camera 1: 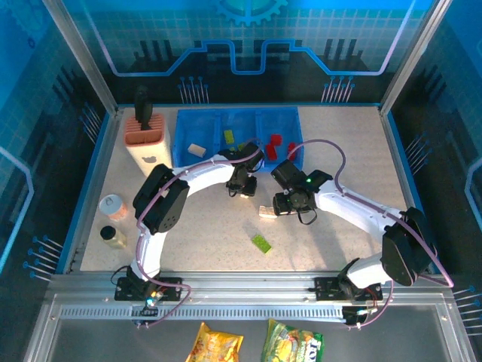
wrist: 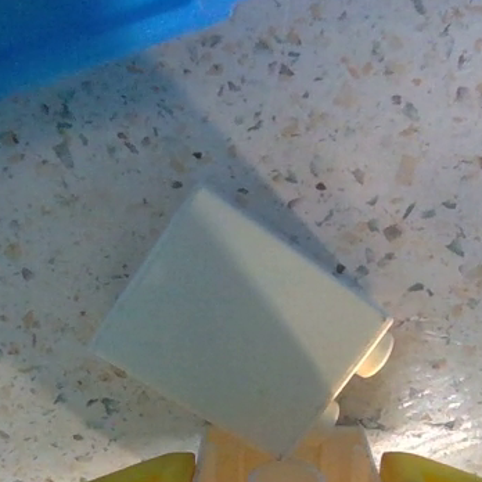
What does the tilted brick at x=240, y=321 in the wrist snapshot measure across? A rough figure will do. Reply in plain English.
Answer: I'd say 37 mm.
